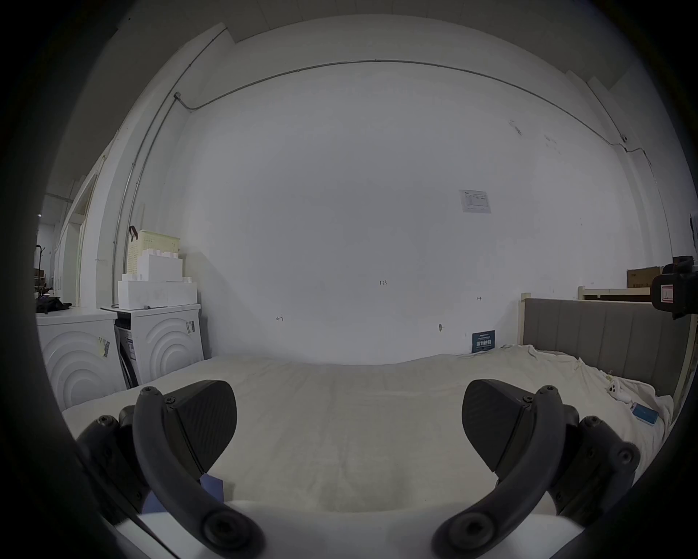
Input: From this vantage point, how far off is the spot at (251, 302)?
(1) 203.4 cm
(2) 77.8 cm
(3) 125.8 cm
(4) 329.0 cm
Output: (3) 125.8 cm
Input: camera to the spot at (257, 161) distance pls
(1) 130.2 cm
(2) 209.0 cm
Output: (1) 130.2 cm
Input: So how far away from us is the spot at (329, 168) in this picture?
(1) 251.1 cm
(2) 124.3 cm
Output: (2) 124.3 cm
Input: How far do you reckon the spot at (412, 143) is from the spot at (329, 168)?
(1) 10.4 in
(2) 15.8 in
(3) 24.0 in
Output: (3) 24.0 in
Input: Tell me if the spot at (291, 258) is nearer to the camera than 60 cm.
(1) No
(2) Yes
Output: (1) No
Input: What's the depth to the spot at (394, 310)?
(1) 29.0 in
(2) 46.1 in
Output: (2) 46.1 in
